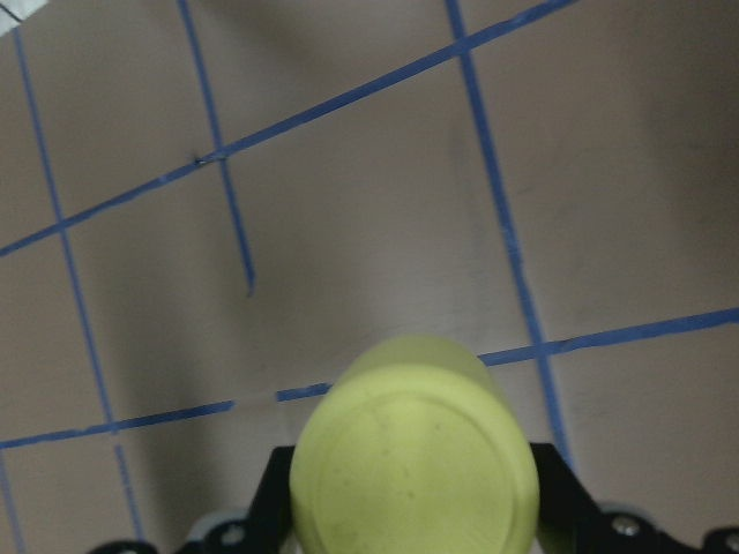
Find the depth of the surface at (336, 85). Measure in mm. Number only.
453
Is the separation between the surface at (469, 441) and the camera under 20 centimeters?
yes
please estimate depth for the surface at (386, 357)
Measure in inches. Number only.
5
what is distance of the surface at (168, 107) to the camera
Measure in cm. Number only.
53
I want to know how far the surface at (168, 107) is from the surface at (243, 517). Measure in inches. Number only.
20
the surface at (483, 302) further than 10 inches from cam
yes
